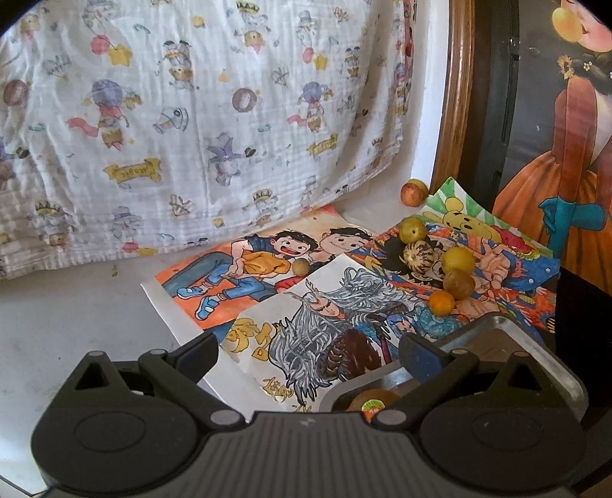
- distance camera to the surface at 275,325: 12.5 inches
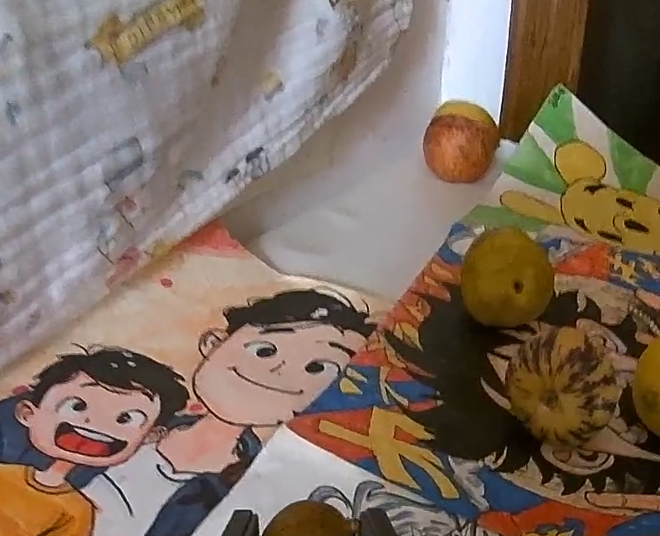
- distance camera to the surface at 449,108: 23.2 inches
